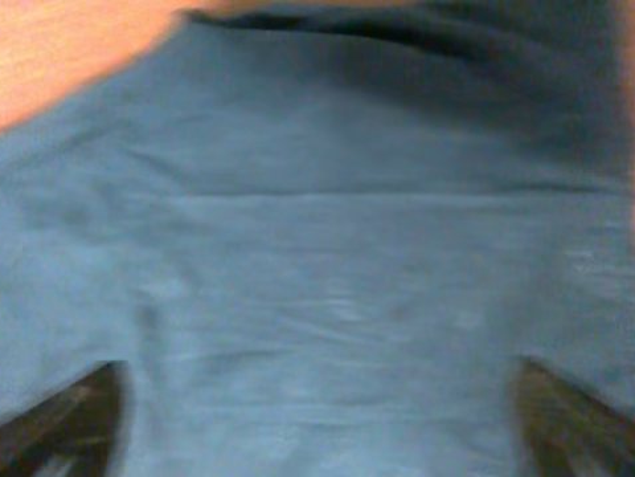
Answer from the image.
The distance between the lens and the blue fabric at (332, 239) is 22.7 cm.
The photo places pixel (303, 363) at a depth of 23.6 cm.
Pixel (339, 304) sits 22.9 cm from the camera.
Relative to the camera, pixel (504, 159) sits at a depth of 20.9 cm.
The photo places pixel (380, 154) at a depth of 21.9 cm.
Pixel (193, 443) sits 25.1 cm from the camera.
